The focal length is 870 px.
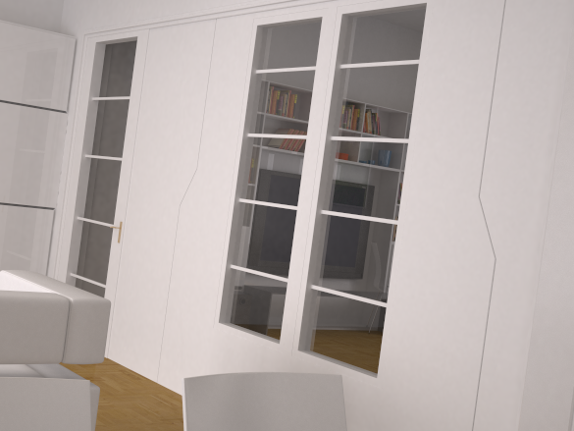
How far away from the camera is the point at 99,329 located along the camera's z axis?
135 inches

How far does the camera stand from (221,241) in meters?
5.40

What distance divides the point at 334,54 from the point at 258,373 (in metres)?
2.97

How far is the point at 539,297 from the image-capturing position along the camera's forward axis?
3.47 m

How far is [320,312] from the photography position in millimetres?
4722

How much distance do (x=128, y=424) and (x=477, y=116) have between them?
247 centimetres

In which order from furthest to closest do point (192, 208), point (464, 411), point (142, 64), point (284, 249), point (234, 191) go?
point (142, 64)
point (192, 208)
point (234, 191)
point (284, 249)
point (464, 411)

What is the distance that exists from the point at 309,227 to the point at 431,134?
0.94 meters

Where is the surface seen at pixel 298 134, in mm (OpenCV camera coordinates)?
(65, -466, 4994)

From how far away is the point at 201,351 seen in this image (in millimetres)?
5462

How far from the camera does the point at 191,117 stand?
579 centimetres

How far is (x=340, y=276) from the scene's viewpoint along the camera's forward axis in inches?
182

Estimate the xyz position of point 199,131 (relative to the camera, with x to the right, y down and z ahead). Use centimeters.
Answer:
(-58, -56, 570)

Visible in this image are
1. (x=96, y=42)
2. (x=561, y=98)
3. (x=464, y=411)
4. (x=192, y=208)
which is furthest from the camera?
(x=96, y=42)

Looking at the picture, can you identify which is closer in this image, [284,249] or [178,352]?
[284,249]

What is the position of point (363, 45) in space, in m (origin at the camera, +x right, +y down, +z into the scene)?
(0.40, -0.90, 4.65)

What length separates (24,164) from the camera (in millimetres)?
7084

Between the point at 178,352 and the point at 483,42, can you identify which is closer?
the point at 483,42

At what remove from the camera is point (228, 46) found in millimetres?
5535

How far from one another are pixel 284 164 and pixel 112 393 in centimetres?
179

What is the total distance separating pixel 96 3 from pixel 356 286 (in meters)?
3.82

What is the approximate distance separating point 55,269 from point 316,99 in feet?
10.9

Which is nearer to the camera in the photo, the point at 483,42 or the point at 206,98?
the point at 483,42
